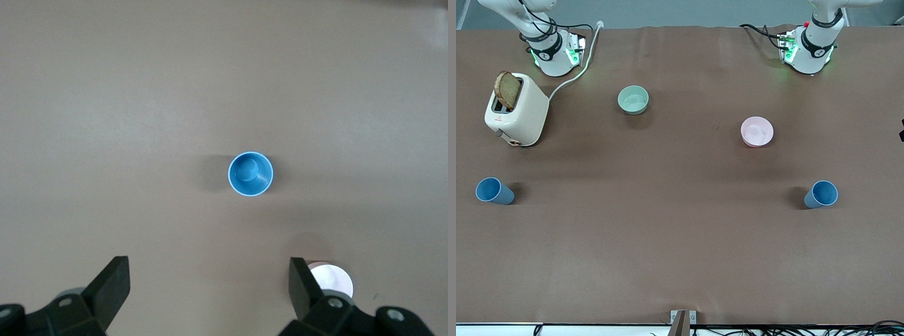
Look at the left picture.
pixel (70, 260) camera range - 62 centimeters.
the pink bowl seen at (335, 280) camera depth - 61 centimeters.
camera depth of pixel (270, 133) - 60 centimeters.
real distance the pink bowl seen at (335, 280) to pixel (70, 260) - 61 centimeters.
lens-to-pixel (424, 215) distance - 62 centimeters.
pixel (160, 309) camera distance - 63 centimeters.
